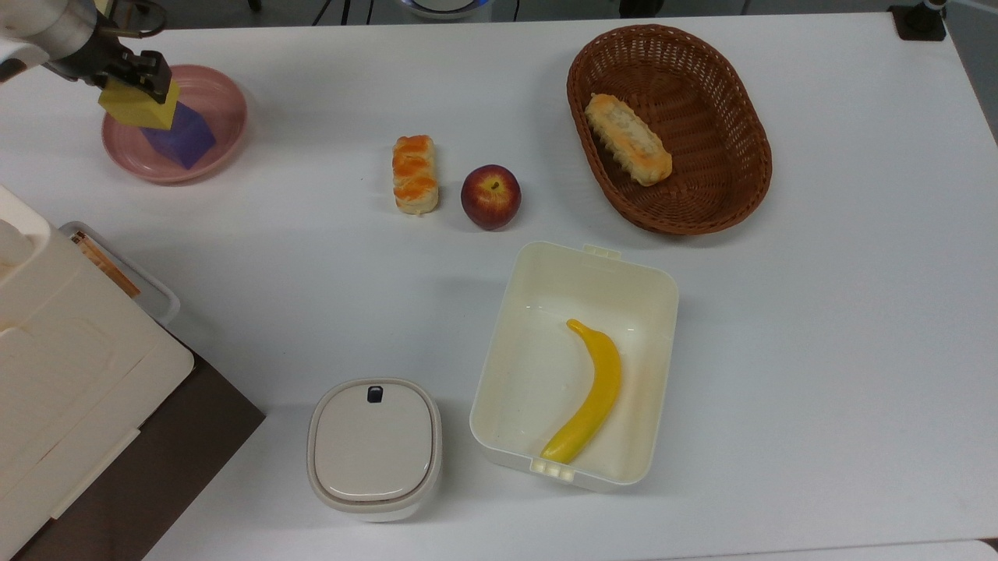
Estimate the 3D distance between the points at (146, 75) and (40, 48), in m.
0.125
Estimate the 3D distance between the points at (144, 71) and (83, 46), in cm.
8.2
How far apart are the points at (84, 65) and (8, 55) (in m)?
0.076
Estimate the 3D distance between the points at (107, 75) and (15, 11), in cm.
16.4
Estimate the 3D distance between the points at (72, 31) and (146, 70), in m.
0.115
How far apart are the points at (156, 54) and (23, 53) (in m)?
0.139
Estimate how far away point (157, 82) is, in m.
0.781
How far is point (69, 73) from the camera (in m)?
0.721
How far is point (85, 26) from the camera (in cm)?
66.6
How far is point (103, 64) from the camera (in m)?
0.725
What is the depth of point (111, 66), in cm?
75.6
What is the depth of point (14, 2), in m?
0.585
